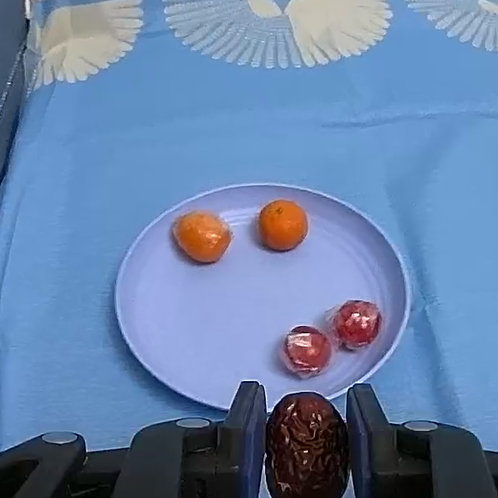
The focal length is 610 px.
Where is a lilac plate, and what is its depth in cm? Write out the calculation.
Location: (155, 308)
Endpoints: (115, 307), (406, 280)
Size in pixels = sqrt((406 - 115)^2 + (307 - 280)^2) = 292 px
True size: about 20.0 cm
Depth = focal length * true size / size in pixels = 610 * 20.0 / 292 = 41.8 cm
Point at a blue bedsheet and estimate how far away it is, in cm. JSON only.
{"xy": [491, 235], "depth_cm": 47.9}
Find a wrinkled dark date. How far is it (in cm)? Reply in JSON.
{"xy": [306, 453], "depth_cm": 12.1}
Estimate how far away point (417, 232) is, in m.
0.477
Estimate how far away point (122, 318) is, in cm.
38.0
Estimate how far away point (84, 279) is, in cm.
43.2
